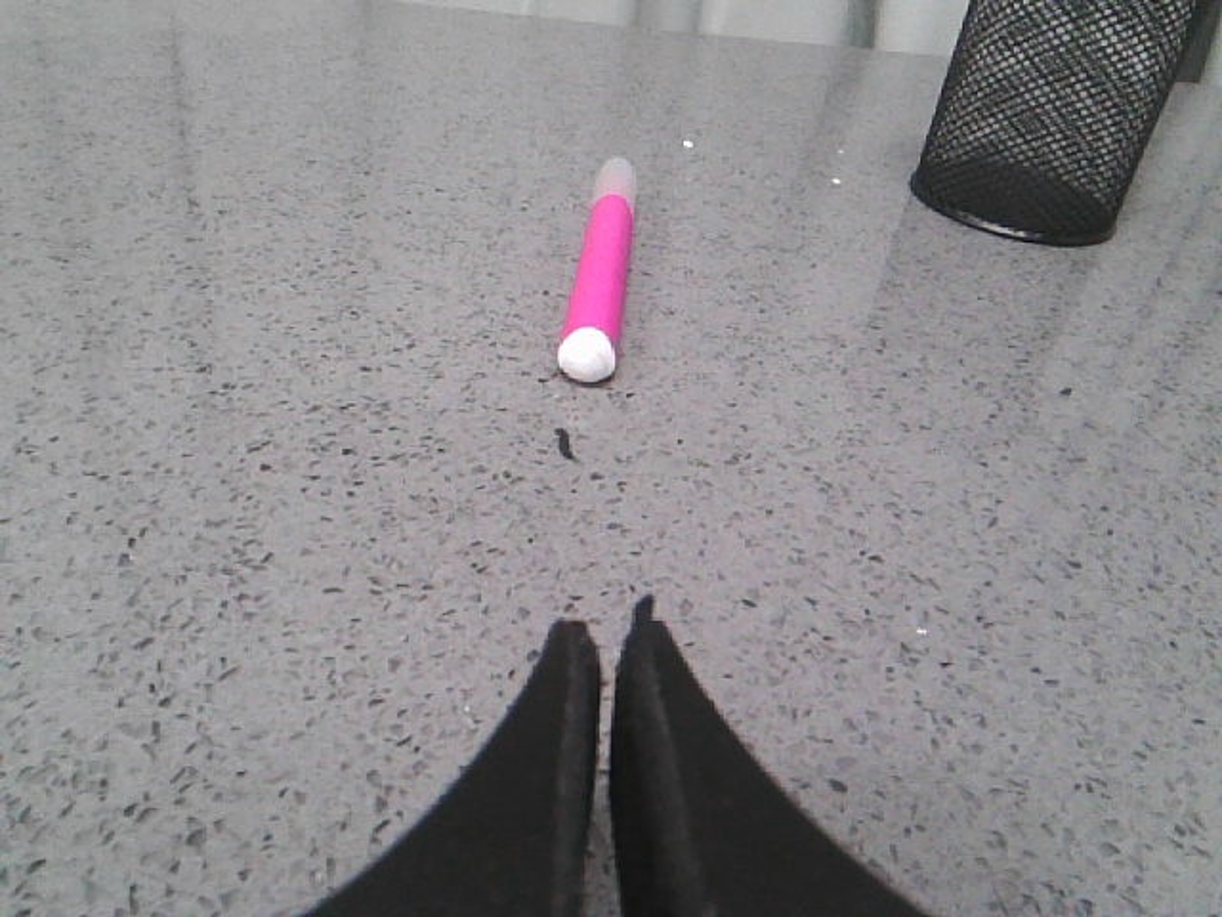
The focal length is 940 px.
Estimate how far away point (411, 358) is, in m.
0.24
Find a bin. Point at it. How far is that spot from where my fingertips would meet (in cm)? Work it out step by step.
Where the fingertips would meet: pixel (608, 688), depth ≈ 11.6 cm
Bin: pixel (1060, 111), depth ≈ 33.4 cm
Forward = object depth - fingertip depth = 33.4 - 11.6 = 21.8 cm
Right of the fingertips ≈ 15.8 cm
Down from the fingertips ≈ -14.2 cm
Total distance = sqrt(forward^2 + right^2 + down^2) = sqrt(21.8^2 + 15.8^2 + (-14.2)^2) = 30.4 cm
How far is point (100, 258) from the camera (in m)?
0.27
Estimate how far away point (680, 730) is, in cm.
8.7
